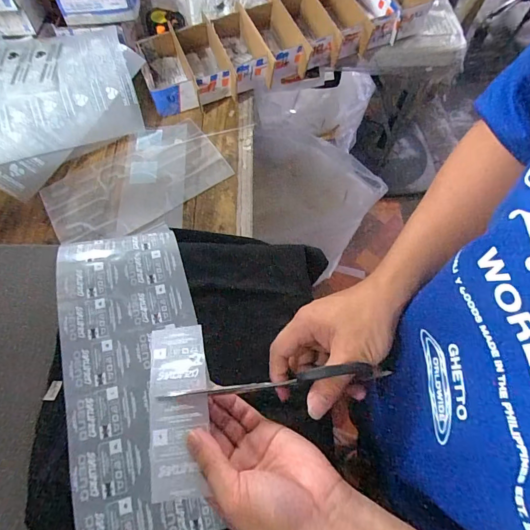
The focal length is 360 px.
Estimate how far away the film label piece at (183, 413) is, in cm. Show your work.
Edge pixels: (178, 327), (178, 499)
Real size ≈ 15.1 cm
Size in the image = 499 − 327 = 172 px
Distance from the camera = focal length × real size ÷ size in the image = 360 × 15.1 ÷ 172 = 31.6 cm
